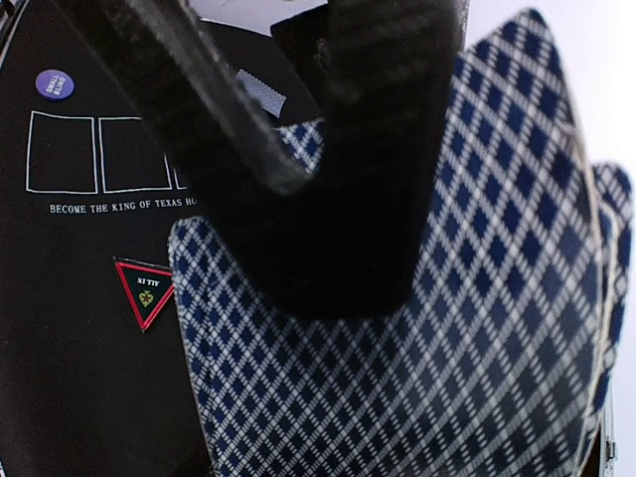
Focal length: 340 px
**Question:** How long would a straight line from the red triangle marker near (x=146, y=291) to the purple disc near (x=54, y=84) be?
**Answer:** 249 millimetres

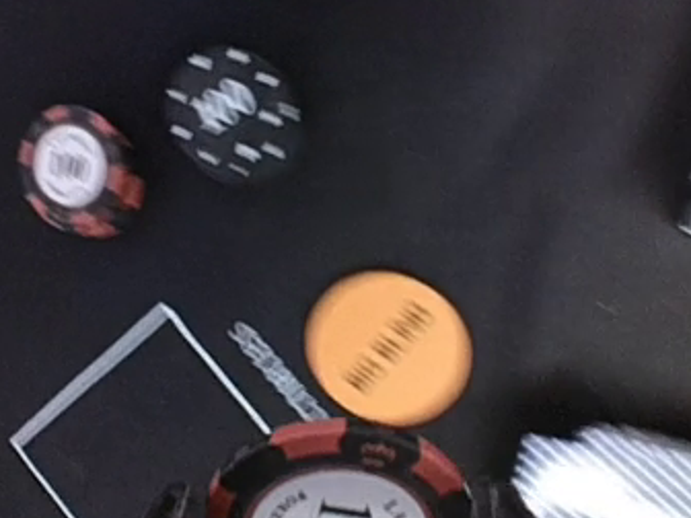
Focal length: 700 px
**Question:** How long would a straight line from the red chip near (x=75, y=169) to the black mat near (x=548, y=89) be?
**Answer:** 153 millimetres

